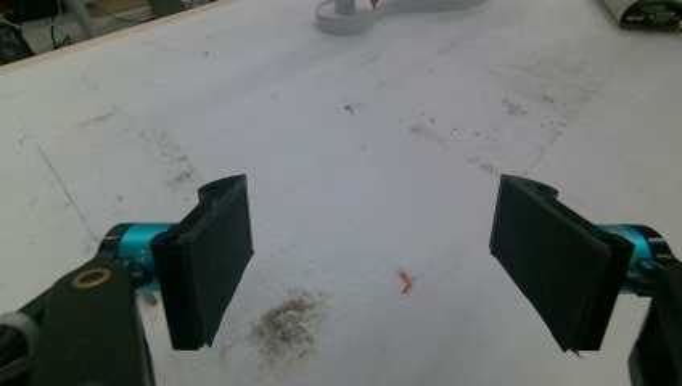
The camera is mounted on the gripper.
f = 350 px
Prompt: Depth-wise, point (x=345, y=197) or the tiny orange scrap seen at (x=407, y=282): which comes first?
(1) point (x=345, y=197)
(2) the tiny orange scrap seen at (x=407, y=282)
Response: (2) the tiny orange scrap seen at (x=407, y=282)

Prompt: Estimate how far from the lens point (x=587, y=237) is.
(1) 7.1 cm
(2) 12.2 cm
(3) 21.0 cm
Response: (1) 7.1 cm

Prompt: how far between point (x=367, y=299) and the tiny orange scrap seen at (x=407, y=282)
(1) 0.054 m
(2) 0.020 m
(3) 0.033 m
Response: (2) 0.020 m

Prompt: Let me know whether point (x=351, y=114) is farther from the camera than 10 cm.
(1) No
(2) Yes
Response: (2) Yes

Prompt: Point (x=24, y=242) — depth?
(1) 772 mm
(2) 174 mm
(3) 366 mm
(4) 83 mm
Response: (2) 174 mm

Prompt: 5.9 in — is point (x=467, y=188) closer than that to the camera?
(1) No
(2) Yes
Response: (1) No

